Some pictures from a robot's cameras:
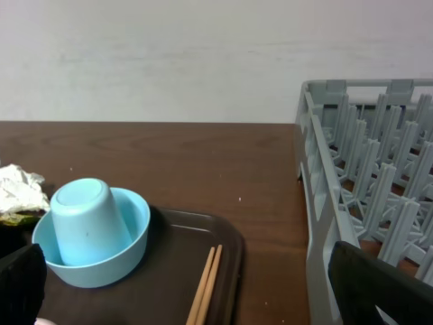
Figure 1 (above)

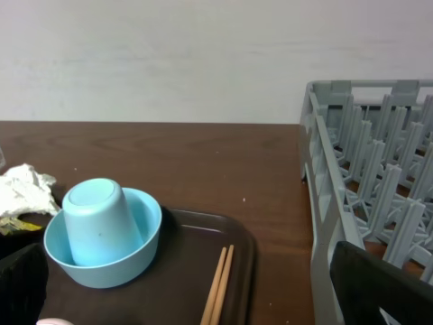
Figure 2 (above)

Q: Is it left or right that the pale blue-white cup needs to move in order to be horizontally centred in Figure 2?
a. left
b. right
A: b. right
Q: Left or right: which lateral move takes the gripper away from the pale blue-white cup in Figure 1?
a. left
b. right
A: b. right
